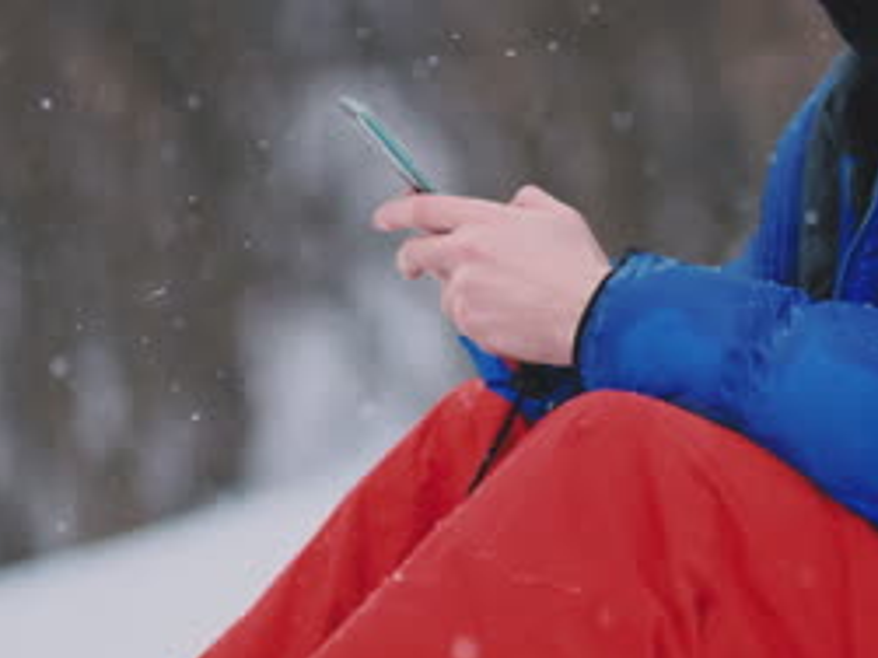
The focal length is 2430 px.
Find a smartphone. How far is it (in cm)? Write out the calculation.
Position in the image: (386, 145)
Opposite edges: (344, 99), (428, 190)
Apparent size = √((428 - 344)² + (190 - 99)²) = 124 px
True size ≈ 9.0 cm
Distance from the camera = focal length · true size / apparent size = 2430 · 9.0 / 124 = 176.4 cm
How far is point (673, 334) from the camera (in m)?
1.57
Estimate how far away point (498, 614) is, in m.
1.47
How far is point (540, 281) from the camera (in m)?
1.62
